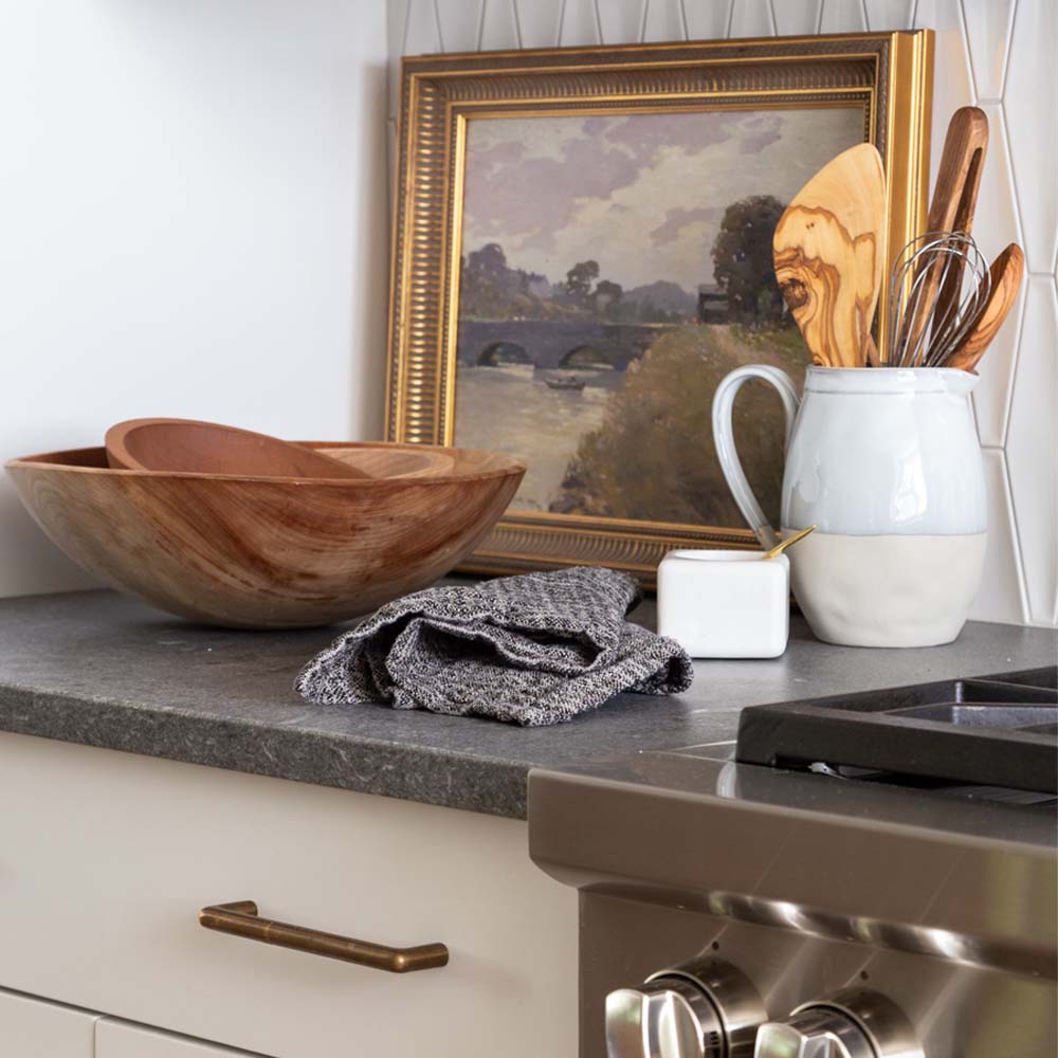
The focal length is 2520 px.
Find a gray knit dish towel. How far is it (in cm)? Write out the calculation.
Pixel: (504, 649)
Edges: (307, 664), (675, 642)
Size in pixels = sqrt((675 - 307)**2 + (664 - 642)**2) = 369 px
Real size ~ 23.6 cm
Distance = focal length * real size / size in pixels = 2520 * 23.6 / 369 = 161.2 cm
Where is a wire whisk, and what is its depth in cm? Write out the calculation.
Pixel: (934, 297)
Edges: (909, 366), (960, 232)
Size in pixels = sqrt((960 - 909)**2 + (366 - 232)**2) = 143 px
Real size ~ 10.7 cm
Distance = focal length * real size / size in pixels = 2520 * 10.7 / 143 = 188.6 cm
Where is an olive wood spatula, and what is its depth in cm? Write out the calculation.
Pixel: (836, 255)
Edges: (825, 365), (844, 151)
Size in pixels = sqrt((844 - 825)**2 + (365 - 151)**2) = 215 px
Real size ~ 15.7 cm
Distance = focal length * real size / size in pixels = 2520 * 15.7 / 215 = 184.0 cm
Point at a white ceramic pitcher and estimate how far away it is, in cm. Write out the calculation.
Pixel: (874, 498)
Edges: (823, 367), (929, 644)
Size in pixels = sqrt((929 - 823)**2 + (644 - 367)**2) = 297 px
Real size ~ 21.3 cm
Distance = focal length * real size / size in pixels = 2520 * 21.3 / 297 = 180.7 cm
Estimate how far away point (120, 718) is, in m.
1.57
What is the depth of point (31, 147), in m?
1.98
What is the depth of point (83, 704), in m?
1.59
